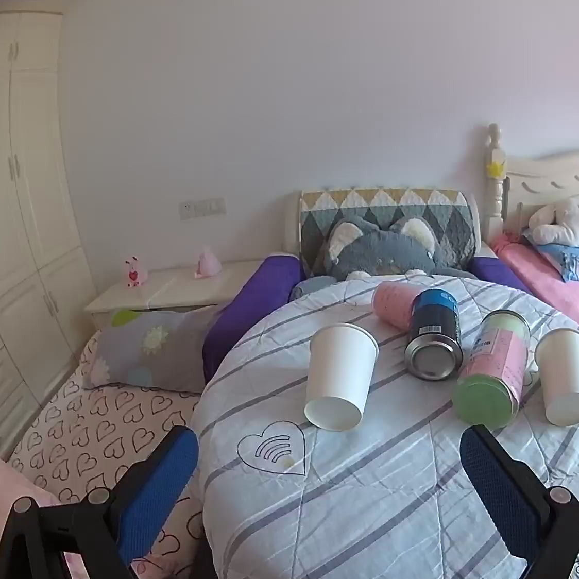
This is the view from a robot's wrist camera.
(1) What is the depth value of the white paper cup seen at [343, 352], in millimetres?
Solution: Its depth is about 299 millimetres.
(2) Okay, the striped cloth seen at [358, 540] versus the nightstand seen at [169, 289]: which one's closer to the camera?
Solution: Looks like the striped cloth.
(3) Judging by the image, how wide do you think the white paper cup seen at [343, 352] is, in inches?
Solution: Something like 2.3 inches.
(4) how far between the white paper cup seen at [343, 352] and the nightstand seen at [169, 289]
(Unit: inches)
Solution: 49.1 inches
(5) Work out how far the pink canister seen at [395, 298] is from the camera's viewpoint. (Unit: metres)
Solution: Looks like 0.410 metres.
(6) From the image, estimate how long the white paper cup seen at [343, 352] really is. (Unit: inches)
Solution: About 4.2 inches.
